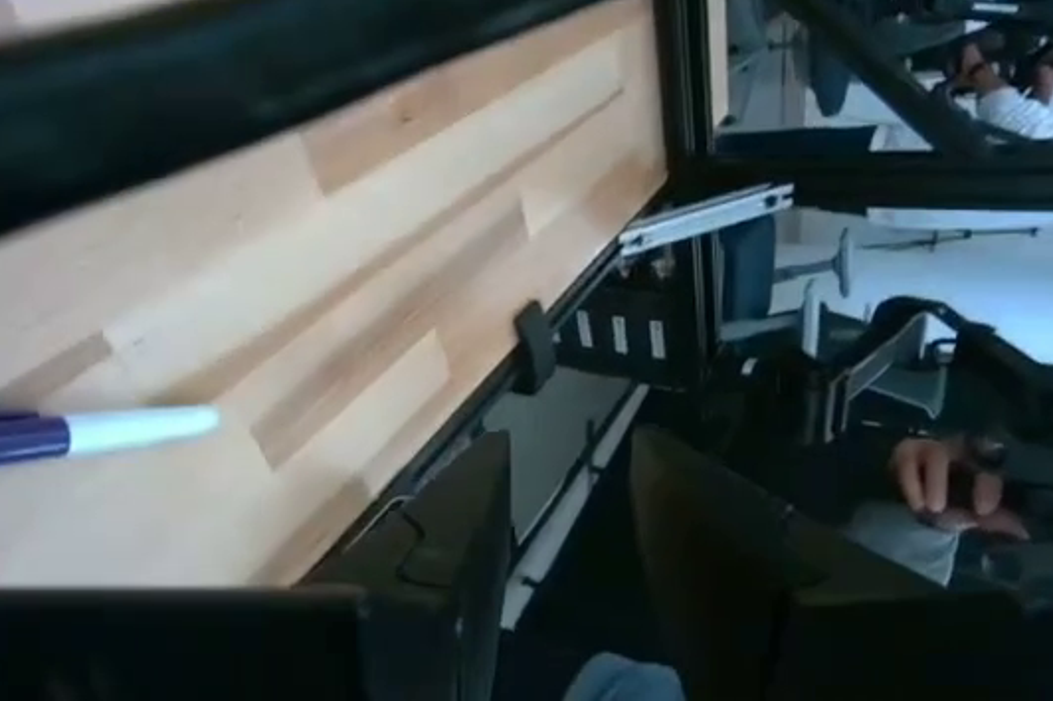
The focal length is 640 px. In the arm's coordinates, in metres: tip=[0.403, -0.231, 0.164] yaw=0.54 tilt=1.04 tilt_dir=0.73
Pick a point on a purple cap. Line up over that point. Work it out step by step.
Purple cap: at (60, 434)
Going straight down, the gripper lands at: (78, 363)
Error right in the image ≈ -0.010 m
Error up in the image ≈ -0.019 m
Image right, in the arm's axes = (cos(yaw), sin(yaw)) = (cos(0.54), sin(0.54)) = (0.858, 0.514)
Image up, in the arm's axes = (-sin(yaw), cos(yaw)) = (-0.514, 0.858)
Move = error right * image right + error up * image up = -0.010 * (0.858, 0.514) + (-0.019) * (-0.514, 0.858) = (0.001, -0.021) m
Goal = tip + move = (0.403, -0.231) + (0.001, -0.021) = (0.404, -0.252) m
Length of the move = sqrt(0.001^2 + (-0.021)^2) = 0.021 m
Lined up before the move (within 0.02 m)? 0.021 >= 0.02, so no
